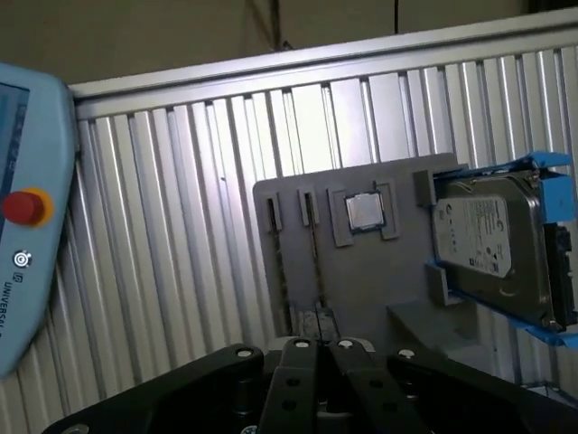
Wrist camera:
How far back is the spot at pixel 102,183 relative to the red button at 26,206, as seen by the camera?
About 5.3 cm further away.
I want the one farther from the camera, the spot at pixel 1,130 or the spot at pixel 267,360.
The spot at pixel 1,130 is further away.
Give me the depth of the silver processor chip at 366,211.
Close to 34.4 cm.
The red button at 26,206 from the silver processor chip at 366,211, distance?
About 30.6 cm, straight-line.
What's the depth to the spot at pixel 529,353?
Close to 37.3 cm.
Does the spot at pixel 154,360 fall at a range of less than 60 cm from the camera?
Yes
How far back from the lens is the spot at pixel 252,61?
Looks like 35.2 cm.
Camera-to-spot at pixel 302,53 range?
The depth is 35.2 cm.
